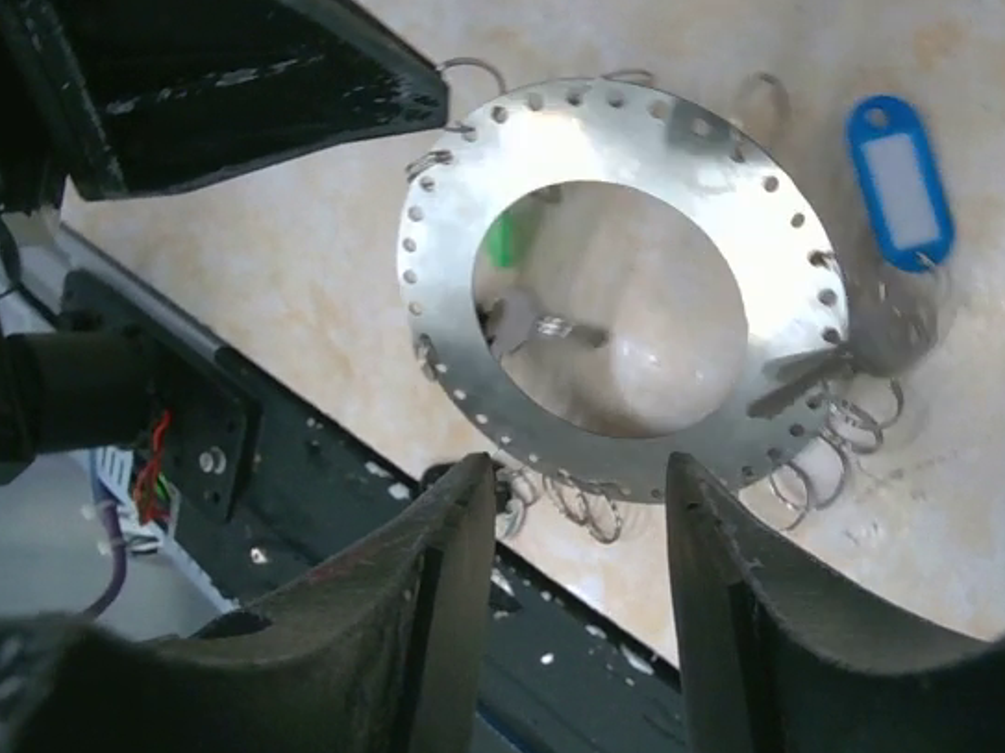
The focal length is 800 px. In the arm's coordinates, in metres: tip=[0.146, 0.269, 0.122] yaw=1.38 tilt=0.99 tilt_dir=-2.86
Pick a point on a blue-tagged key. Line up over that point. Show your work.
Blue-tagged key: at (887, 137)
Spot straight below the gripper: (775, 427)
Error right in the picture ≈ 0.027 m
Error up in the picture ≈ 0.080 m
Picture right, in the arm's axes = (cos(yaw), sin(yaw)) = (cos(1.38), sin(1.38)) = (0.190, 0.982)
Picture up, in the arm's axes = (-sin(yaw), cos(yaw)) = (-0.982, 0.190)
Move = error right × picture right + error up × picture up = 0.027 × (0.190, 0.982) + 0.080 × (-0.982, 0.190) = (-0.073, 0.042) m
New position = tip + move = (0.146, 0.269) + (-0.073, 0.042) = (0.073, 0.311) m
Length of the move = √((-0.073)² + 0.042²) = 0.084 m
Already lined up (within 0.02 m)? 0.084 ≥ 0.02, so no
